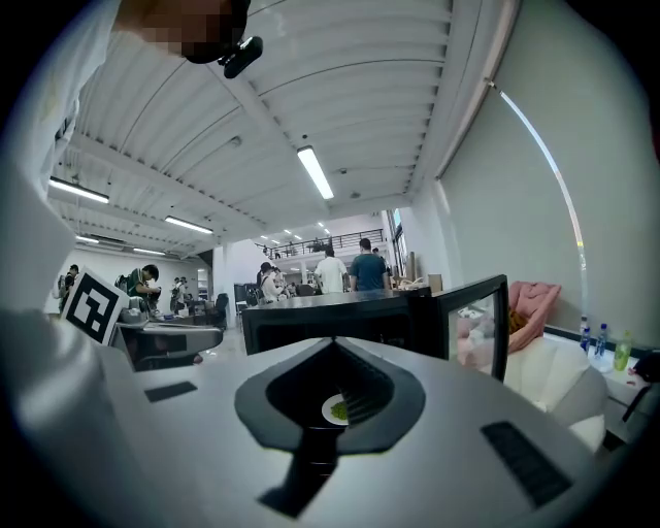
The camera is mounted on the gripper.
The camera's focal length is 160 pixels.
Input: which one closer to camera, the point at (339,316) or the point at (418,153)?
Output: point at (339,316)
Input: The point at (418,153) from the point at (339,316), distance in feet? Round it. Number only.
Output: 9
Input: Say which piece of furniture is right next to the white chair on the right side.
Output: A pink chair
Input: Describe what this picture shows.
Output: A fisheye view from a gripper shows its dark jaws in front, with people, dark furniture, chairs and bottles in a large bright room behind.
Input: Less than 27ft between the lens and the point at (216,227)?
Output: Yes.
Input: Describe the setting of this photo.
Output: It is a large indoor workspace with a white ribbed ceiling and long ceiling lights.
